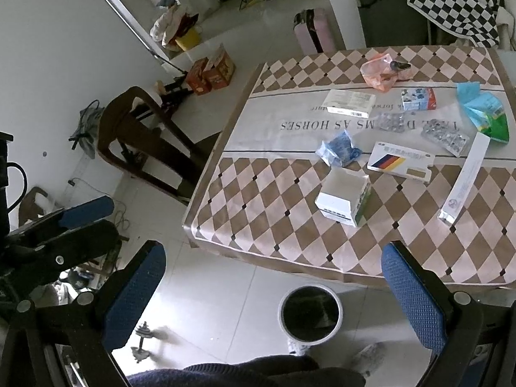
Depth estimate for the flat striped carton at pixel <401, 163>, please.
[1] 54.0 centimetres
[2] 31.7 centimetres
[1]
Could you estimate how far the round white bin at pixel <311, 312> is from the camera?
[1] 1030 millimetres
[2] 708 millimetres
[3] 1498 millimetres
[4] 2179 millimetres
[1]
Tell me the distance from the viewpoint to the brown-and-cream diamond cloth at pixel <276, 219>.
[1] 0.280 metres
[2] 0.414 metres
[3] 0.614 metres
[3]
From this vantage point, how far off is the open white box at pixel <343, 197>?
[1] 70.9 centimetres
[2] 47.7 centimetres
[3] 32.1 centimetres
[2]
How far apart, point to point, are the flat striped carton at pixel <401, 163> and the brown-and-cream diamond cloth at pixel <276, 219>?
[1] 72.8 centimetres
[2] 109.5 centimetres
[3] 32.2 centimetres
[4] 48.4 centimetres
[3]
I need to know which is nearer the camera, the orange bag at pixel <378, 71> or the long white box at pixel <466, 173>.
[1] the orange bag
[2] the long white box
[2]
